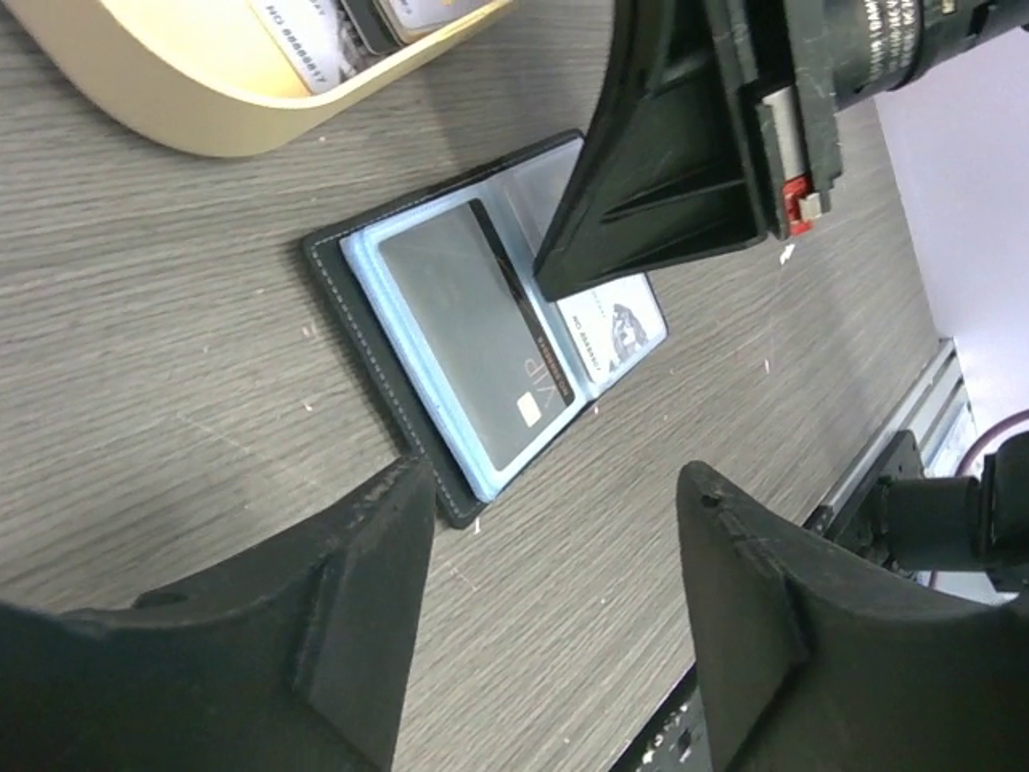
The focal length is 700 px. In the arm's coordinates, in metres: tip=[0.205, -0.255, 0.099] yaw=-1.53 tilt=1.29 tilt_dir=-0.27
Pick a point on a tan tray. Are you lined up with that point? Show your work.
Tan tray: at (179, 65)
Where the gripper would land if lowered straight down: (347, 506)
Gap right in the picture ≈ -0.075 m
Gap up in the picture ≈ 0.083 m
Picture right, in the arm's axes = (cos(yaw), sin(yaw)) = (cos(-1.53), sin(-1.53)) = (0.041, -0.999)
Picture up, in the arm's axes = (-sin(yaw), cos(yaw)) = (0.999, 0.041)
Move = gap right × picture right + gap up × picture up = -0.075 × (0.041, -0.999) + 0.083 × (0.999, 0.041) = (0.080, 0.078) m
New position = tip + move = (0.205, -0.255) + (0.080, 0.078) = (0.285, -0.177) m
Distance to move = √(0.080² + 0.078²) = 0.112 m
Lined up (within 0.02 m)? 0.112 ≥ 0.02, so no
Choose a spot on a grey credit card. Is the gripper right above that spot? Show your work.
Grey credit card: at (447, 264)
Where the gripper would land if lowered straight down: (347, 506)
Gap right in the picture ≈ 0.021 m
Gap up in the picture ≈ 0.081 m
Picture right, in the arm's axes = (cos(yaw), sin(yaw)) = (cos(-1.53), sin(-1.53)) = (0.041, -0.999)
Picture up, in the arm's axes = (-sin(yaw), cos(yaw)) = (0.999, 0.041)
Move = gap right × picture right + gap up × picture up = 0.021 × (0.041, -0.999) + 0.081 × (0.999, 0.041) = (0.082, -0.018) m
New position = tip + move = (0.205, -0.255) + (0.082, -0.018) = (0.287, -0.273) m
Distance to move = √(0.082² + (-0.018)²) = 0.084 m
Lined up (within 0.02 m)? 0.084 ≥ 0.02, so no
